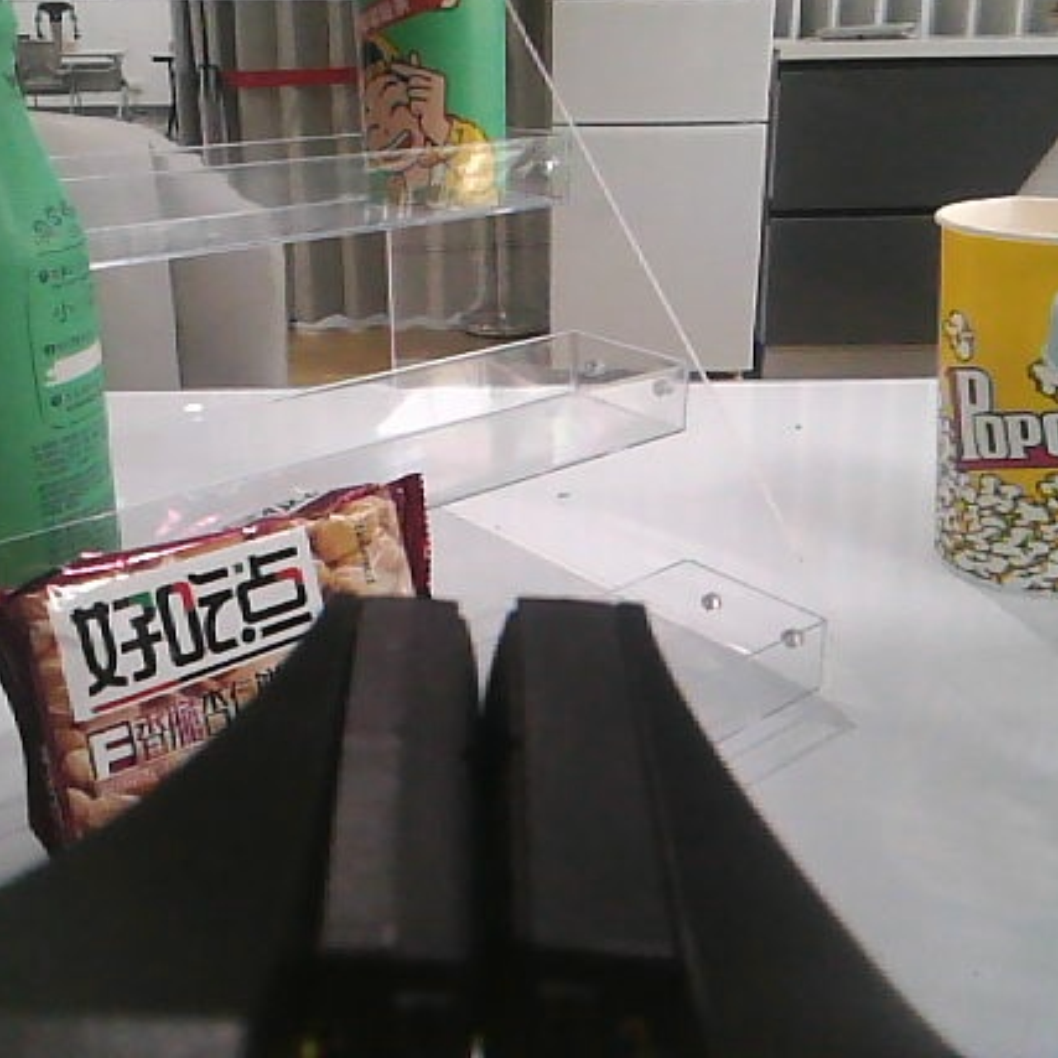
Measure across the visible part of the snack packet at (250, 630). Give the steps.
Physical span ≈ 14.1 cm
Endpoints: (17, 723), (428, 561)
Apparent span = √((428 − 17)² + (723 − 561)²) = 442 px
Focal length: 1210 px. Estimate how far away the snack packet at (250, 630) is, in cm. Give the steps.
Depth = focal length × physical span ÷ apparent span = 1210 × 14.1 ÷ 442 = 38.6 cm
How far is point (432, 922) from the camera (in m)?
0.072
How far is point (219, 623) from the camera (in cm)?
37.5
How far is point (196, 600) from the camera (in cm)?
37.0
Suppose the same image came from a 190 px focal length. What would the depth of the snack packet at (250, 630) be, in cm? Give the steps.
Depth = focal length × physical span ÷ apparent span = 190 × 14.1 ÷ 442 = 6.1 cm
